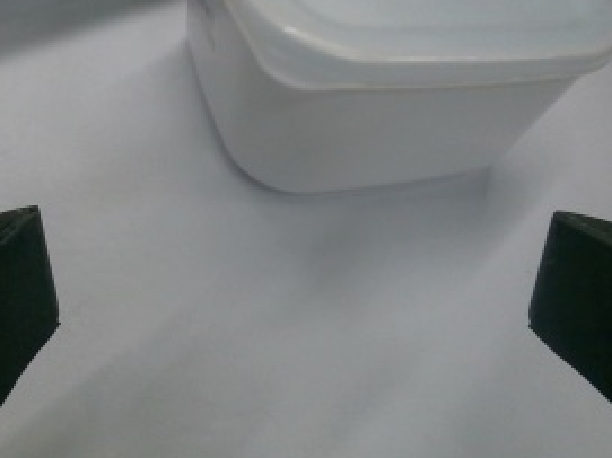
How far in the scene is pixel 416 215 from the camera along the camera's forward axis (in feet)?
0.595

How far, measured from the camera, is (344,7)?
12.7 centimetres

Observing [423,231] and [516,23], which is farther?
[423,231]

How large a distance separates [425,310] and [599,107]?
0.165 metres

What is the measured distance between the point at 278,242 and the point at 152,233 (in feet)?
0.132

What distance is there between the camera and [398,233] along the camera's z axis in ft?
0.572

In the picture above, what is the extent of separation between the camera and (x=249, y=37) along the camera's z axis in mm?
123

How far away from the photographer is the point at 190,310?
0.450ft

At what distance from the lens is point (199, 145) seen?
172 mm

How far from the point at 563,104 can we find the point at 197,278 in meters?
0.199

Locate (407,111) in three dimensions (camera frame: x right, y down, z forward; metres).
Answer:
(0.028, -0.033, 0.142)

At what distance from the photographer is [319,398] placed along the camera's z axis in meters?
0.134

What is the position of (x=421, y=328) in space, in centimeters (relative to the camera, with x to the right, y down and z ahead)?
(3.5, 3.1, 15.5)

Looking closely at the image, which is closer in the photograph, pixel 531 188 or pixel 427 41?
pixel 427 41

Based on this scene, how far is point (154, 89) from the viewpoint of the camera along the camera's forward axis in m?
0.182

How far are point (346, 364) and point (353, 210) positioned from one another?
0.056 m

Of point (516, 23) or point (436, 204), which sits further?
point (436, 204)

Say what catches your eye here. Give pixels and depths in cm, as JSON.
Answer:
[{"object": "container", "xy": [396, 68], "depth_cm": 12.5}]
